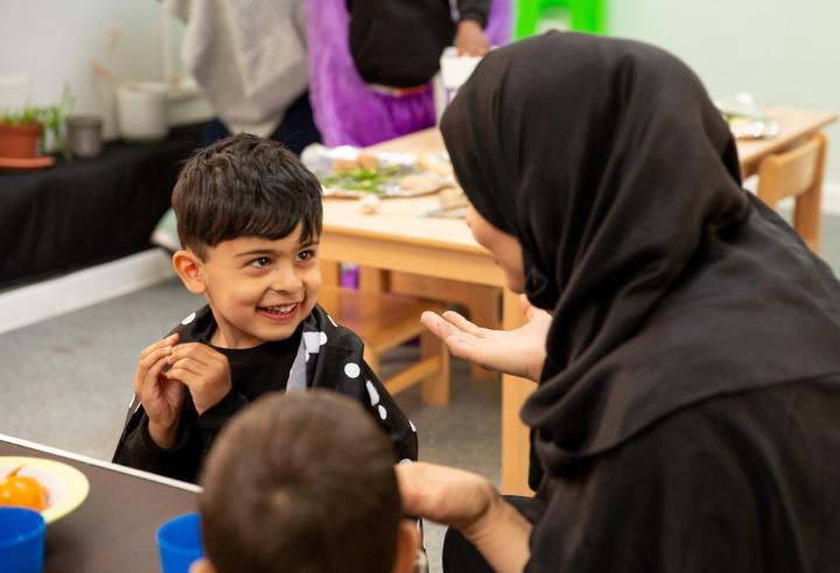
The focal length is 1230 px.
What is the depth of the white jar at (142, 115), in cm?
477.3
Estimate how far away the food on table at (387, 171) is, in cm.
299.2
